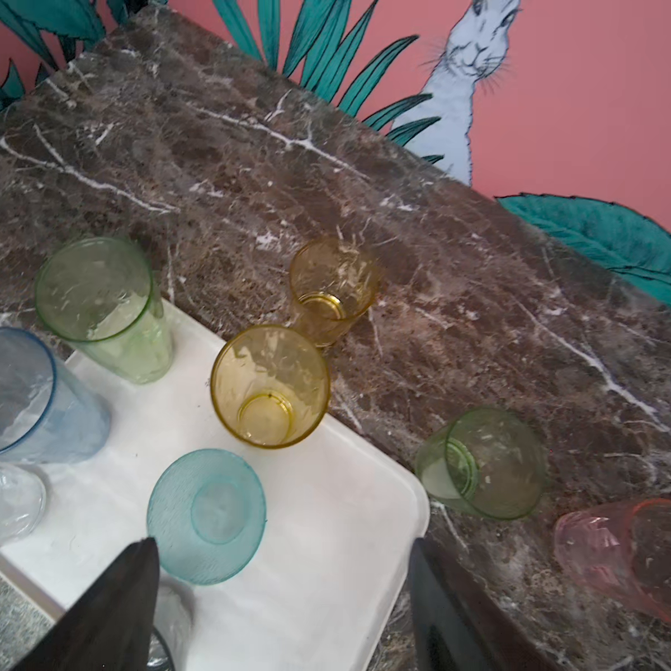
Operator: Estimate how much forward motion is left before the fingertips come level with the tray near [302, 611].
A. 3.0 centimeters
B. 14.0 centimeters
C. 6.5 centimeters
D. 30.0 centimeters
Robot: B
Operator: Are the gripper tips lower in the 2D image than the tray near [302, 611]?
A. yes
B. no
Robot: B
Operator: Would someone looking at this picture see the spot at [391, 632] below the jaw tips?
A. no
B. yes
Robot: B
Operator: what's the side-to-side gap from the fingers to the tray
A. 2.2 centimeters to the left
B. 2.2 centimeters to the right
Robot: B
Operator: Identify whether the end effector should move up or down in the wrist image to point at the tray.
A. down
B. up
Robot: A
